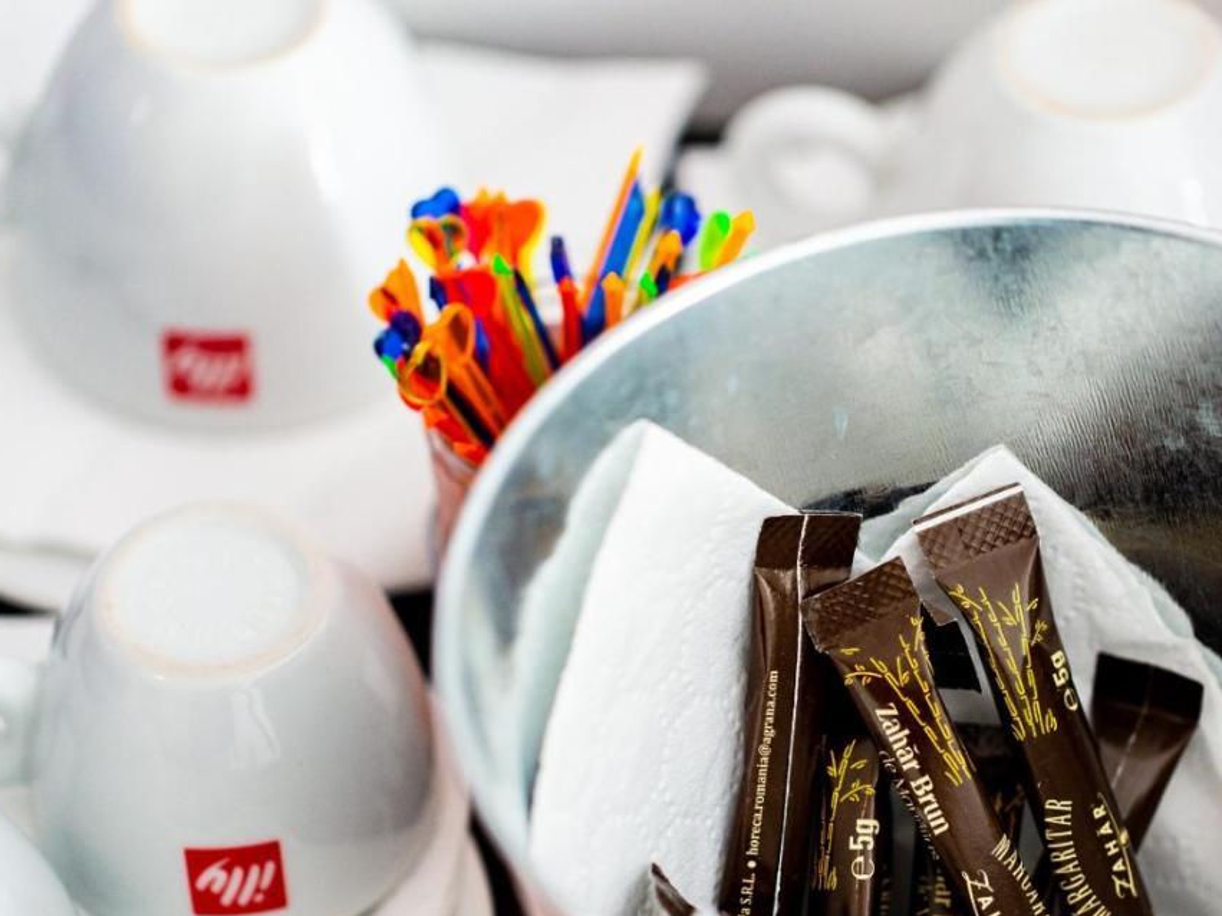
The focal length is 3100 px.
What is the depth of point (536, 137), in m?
0.64
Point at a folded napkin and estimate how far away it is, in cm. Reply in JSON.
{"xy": [698, 734], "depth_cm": 44.8}
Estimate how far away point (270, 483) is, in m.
0.58
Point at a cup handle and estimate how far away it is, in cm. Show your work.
Position in the image: (806, 135)
Edge pixels: (728, 150), (888, 151)
Size in pixels = sqrt((888 - 728)^2 + (151 - 150)^2) = 160 px
Physical size: about 3.0 cm
Depth = focal length * physical size / size in pixels = 3100 * 3.0 / 160 = 58.1 cm
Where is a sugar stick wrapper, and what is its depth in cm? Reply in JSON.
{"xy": [1051, 742], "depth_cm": 44.9}
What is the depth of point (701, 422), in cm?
44.3
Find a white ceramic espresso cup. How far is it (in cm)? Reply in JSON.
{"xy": [203, 735], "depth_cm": 47.4}
